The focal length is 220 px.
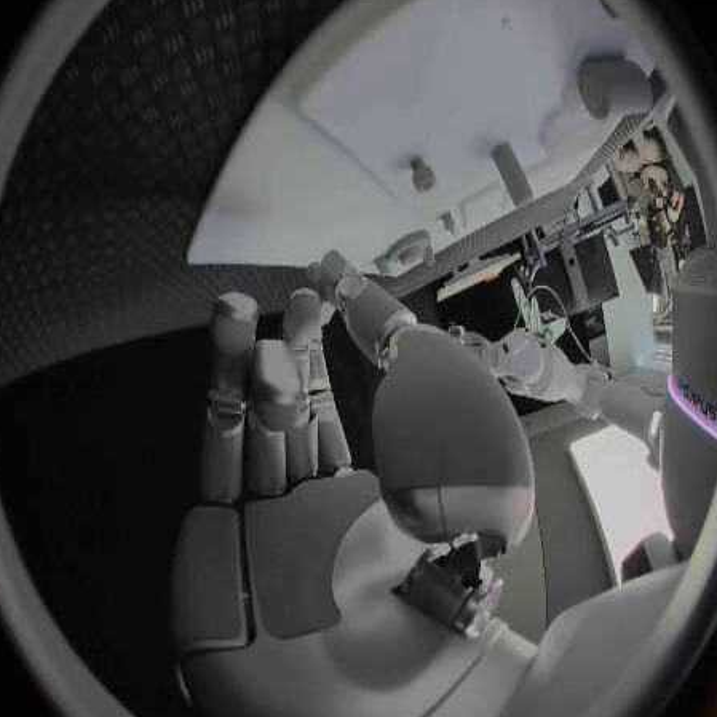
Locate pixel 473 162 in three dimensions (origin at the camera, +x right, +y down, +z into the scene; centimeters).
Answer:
(8.4, -11.2, 11.7)

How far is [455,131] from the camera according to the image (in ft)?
0.276

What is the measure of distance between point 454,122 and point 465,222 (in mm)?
216

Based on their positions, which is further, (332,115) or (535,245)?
(535,245)

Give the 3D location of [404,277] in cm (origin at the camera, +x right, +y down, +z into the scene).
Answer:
(11.2, -15.6, 49.3)

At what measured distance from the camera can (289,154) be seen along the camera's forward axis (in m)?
0.081

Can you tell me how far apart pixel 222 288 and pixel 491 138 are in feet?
0.751

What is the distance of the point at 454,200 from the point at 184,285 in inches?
10.42

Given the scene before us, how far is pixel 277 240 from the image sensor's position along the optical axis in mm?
143

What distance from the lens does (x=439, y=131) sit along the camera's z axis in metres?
0.082

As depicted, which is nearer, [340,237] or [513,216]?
[340,237]

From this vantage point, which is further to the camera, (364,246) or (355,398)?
(355,398)

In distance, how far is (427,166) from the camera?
0.096 m

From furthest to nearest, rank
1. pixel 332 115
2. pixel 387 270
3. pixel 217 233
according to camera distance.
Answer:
pixel 387 270
pixel 217 233
pixel 332 115

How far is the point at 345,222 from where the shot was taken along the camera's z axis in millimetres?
163

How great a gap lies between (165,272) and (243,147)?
0.097 m

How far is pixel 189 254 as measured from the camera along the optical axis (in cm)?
10.6

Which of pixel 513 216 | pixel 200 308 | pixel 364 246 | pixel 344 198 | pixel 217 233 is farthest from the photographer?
pixel 513 216

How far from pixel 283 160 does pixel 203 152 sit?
1.51 inches

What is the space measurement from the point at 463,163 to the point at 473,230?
26.2 cm

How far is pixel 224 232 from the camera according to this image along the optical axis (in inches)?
4.24

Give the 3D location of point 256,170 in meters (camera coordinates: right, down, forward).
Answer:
(-0.049, -0.072, 0.081)

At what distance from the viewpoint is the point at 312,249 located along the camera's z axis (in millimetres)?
181
